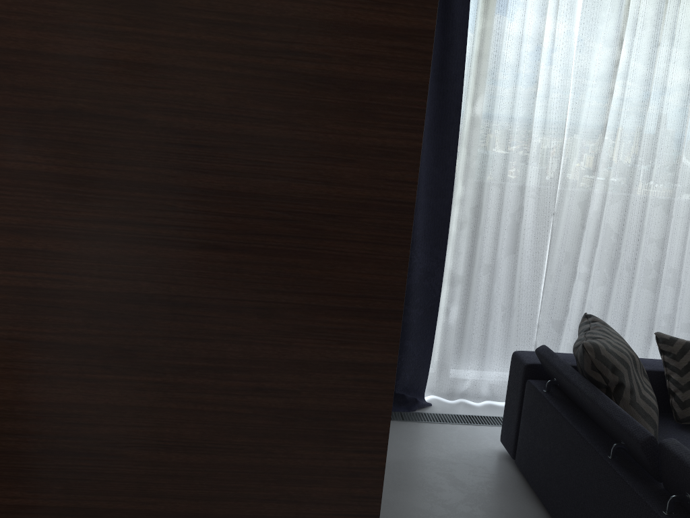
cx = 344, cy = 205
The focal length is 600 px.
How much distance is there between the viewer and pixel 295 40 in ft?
4.62

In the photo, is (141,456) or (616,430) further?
(616,430)

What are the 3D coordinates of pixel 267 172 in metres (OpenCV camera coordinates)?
(-0.19, -0.08, 1.44)

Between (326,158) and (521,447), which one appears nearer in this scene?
(326,158)

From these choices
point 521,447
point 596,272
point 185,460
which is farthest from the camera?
point 596,272

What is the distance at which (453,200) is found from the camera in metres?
3.23

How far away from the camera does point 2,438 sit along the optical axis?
4.79ft

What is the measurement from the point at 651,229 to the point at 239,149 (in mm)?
2829

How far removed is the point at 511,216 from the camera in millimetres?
3292

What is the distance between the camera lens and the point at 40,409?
146cm

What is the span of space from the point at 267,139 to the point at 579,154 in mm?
2412

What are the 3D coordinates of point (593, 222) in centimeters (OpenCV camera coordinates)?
(140, 10, 334)

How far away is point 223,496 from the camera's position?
60.3 inches

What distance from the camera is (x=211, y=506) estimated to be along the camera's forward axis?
1531 millimetres

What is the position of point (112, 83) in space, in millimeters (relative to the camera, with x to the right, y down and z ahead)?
(-540, -282, 1380)

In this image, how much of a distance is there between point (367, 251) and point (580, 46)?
7.60 ft

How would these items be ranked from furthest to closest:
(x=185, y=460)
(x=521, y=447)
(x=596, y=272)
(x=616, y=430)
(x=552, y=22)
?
(x=596, y=272) > (x=552, y=22) > (x=521, y=447) > (x=616, y=430) > (x=185, y=460)

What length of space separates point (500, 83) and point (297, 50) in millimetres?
2078

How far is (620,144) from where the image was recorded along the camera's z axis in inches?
131

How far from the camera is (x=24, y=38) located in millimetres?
1351

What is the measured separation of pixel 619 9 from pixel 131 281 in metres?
2.88

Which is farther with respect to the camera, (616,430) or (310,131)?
(616,430)

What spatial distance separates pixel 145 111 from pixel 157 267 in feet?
1.22
